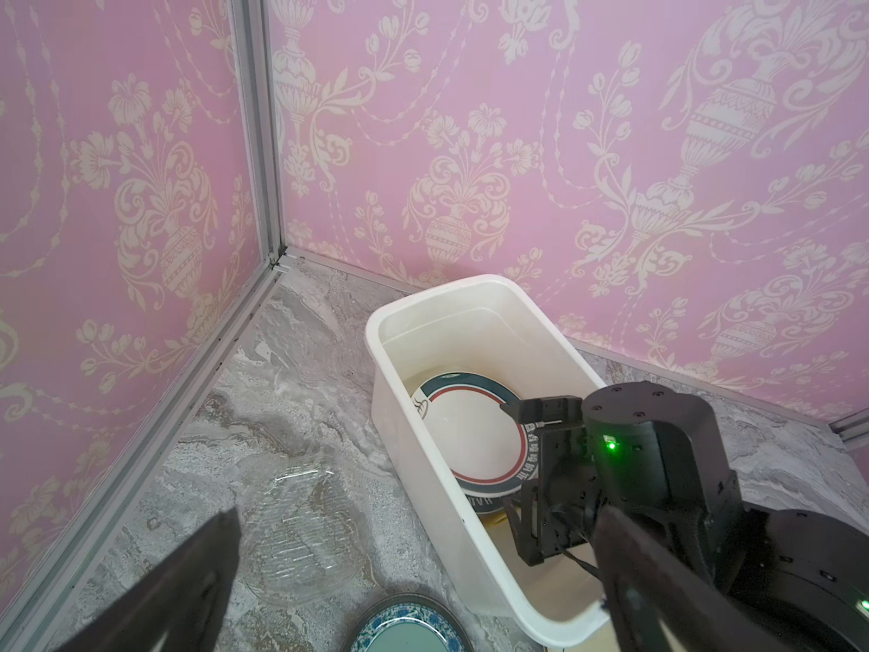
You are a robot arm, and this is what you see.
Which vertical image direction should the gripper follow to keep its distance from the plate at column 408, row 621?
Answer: up
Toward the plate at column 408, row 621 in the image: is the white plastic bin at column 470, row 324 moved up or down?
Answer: down
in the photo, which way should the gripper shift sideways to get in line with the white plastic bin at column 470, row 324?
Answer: right
